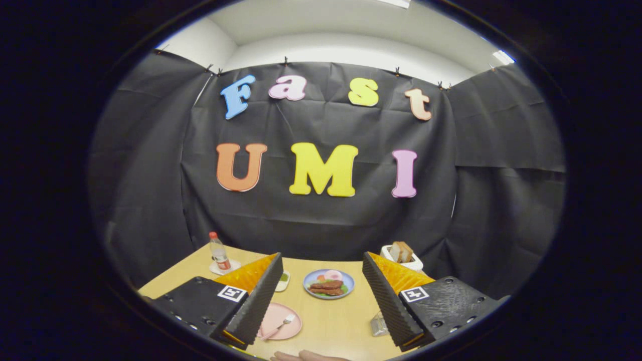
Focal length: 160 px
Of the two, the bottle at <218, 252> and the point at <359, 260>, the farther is the point at <359, 260>.
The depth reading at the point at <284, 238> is 0.851 meters.
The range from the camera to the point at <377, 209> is 0.858 meters.
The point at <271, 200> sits 0.853 meters from the camera.
